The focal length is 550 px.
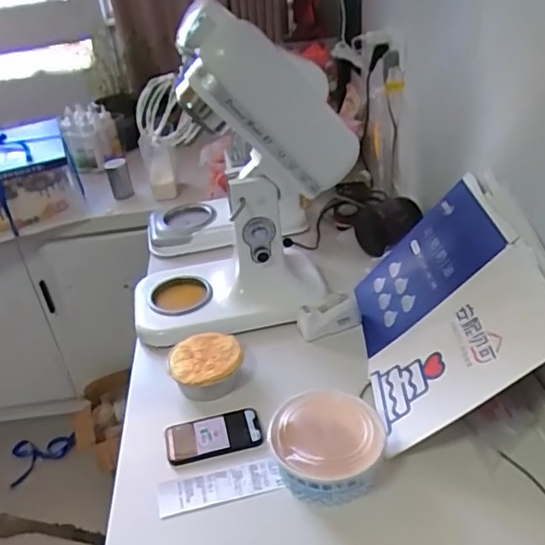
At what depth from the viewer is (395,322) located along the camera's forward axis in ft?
3.234

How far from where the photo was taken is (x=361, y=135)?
1627 millimetres

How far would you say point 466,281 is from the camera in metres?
0.892

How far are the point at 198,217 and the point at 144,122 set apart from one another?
0.271 metres

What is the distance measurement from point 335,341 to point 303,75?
21.71 inches

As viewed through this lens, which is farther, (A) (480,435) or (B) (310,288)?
(B) (310,288)

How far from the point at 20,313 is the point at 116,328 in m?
0.295

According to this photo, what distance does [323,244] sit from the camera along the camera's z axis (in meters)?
1.335

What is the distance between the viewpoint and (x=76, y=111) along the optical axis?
1759 millimetres

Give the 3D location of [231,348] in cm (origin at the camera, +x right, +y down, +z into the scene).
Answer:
(-7.1, 13.3, 96.0)

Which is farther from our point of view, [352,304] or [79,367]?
[79,367]

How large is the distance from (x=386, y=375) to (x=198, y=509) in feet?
1.203

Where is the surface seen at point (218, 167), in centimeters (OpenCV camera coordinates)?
(-14.9, -29.2, 154.0)

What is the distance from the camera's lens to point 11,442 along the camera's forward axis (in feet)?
6.139

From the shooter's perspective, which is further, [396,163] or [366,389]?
[396,163]

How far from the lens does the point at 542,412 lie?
81.6cm

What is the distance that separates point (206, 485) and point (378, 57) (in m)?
1.105

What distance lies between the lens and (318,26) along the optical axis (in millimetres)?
1816

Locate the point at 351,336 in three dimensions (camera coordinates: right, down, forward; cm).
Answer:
(14.7, 12.0, 103.6)

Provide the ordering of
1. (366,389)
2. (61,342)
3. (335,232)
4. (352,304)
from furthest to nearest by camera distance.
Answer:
(61,342) > (335,232) > (352,304) > (366,389)

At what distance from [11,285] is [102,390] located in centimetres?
42.7

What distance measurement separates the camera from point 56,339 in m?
1.771

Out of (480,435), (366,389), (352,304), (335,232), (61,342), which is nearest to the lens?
(480,435)
